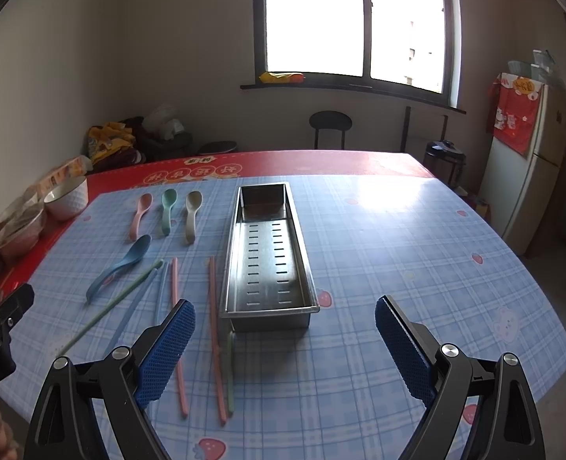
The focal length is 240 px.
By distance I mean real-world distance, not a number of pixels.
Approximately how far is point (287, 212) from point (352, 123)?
120.0 centimetres

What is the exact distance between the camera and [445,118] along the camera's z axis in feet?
4.28

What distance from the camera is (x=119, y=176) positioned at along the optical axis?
652mm

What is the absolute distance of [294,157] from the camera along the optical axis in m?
0.68

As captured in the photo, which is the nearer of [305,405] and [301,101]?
[305,405]

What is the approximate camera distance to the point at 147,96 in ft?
3.79

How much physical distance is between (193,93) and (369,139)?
3.677 ft

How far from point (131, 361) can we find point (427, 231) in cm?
45.2

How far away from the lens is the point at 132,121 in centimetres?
105.8

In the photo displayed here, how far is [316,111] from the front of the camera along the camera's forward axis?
1310mm

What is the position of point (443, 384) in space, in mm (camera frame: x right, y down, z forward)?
(47, 44, 48)

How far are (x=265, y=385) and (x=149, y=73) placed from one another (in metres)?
1.61

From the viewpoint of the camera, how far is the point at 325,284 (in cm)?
29.8

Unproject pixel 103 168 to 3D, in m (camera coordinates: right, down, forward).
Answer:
(-0.746, -0.264, 0.784)

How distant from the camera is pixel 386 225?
0.40 metres

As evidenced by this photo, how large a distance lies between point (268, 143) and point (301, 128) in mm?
221

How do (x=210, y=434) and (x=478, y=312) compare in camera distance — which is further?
(x=478, y=312)

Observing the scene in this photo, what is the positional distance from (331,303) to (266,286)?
8.2cm

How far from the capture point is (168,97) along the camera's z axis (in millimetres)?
1183

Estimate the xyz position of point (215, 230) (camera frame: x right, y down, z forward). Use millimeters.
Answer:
(-113, 0, 398)

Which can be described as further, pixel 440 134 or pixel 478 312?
pixel 440 134

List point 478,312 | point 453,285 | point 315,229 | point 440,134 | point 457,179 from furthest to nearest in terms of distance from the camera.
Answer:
1. point 440,134
2. point 457,179
3. point 315,229
4. point 453,285
5. point 478,312

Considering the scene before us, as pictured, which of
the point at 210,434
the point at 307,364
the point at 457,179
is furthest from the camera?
the point at 457,179
